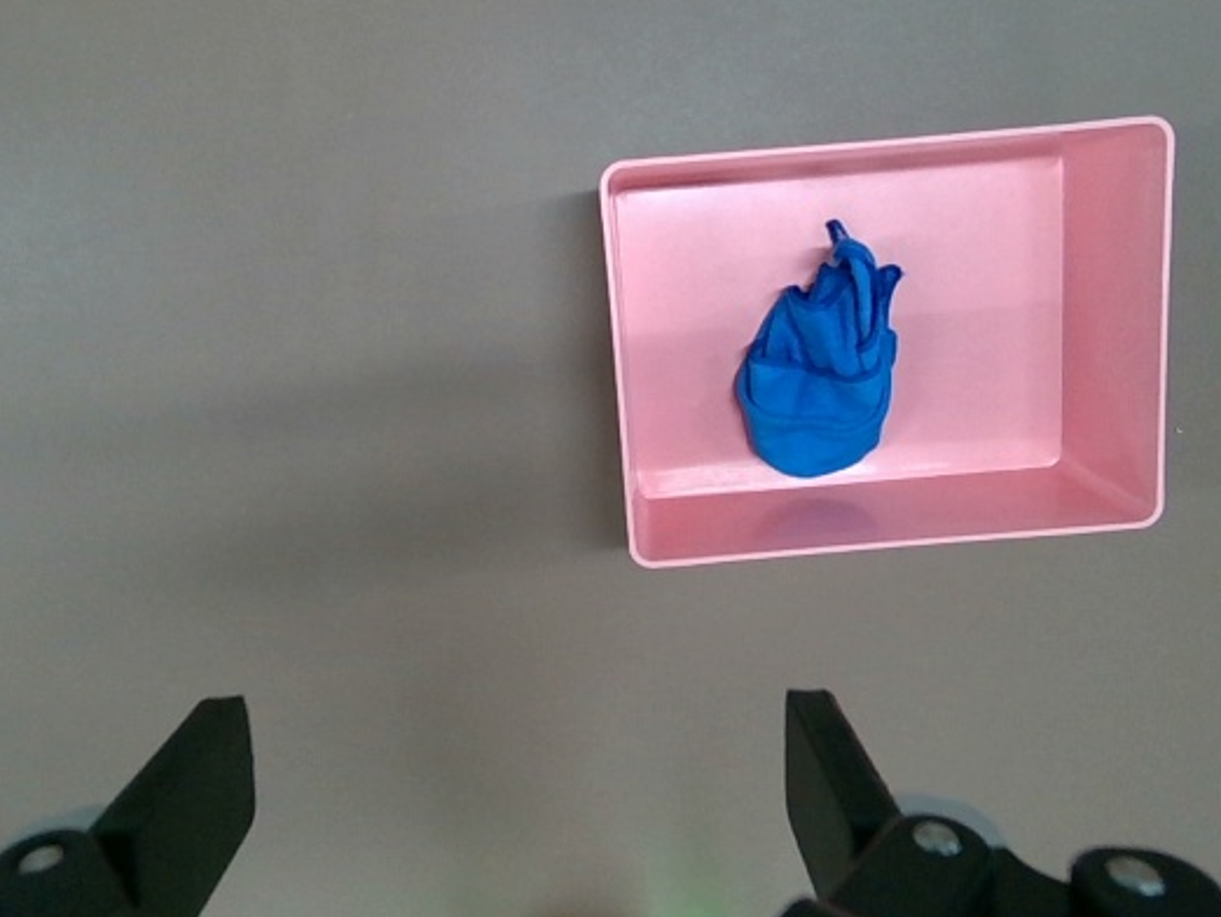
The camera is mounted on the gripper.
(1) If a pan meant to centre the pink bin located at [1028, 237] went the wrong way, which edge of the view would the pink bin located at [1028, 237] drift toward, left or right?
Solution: right
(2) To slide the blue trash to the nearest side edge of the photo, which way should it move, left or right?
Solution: right
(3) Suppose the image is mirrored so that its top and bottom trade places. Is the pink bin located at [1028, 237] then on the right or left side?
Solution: right
